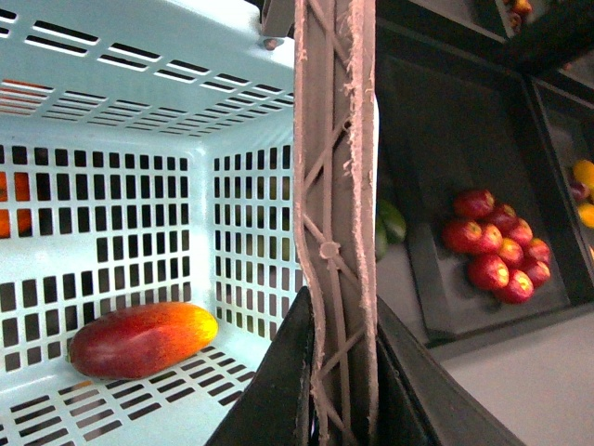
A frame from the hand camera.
Need depth of the surface at <215, 79> from the camera. A rough figure will do. -> From the viewpoint of this photo, the surface at <215, 79> is 214 mm away.
Camera-to-surface at <216, 281> range? A rough figure will do. -> The camera sees the surface at <216, 281> at a depth of 378 mm.
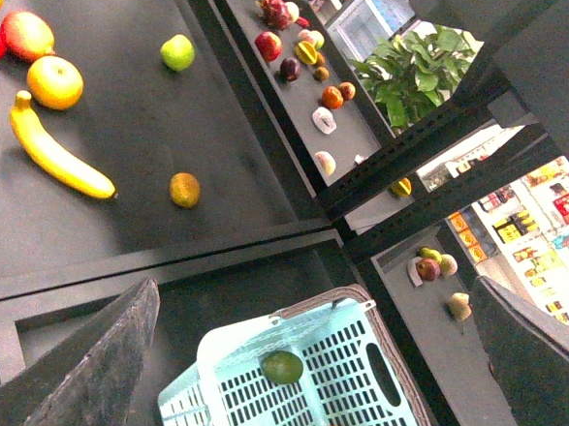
Need depth of the surface at <344, 320> from the camera. A rough figure will do. -> From the viewpoint of this photo, the surface at <344, 320> is 702 mm away.
Camera-to-surface at <34, 84> range? A rough figure will do. -> The camera sees the surface at <34, 84> at a depth of 640 mm.
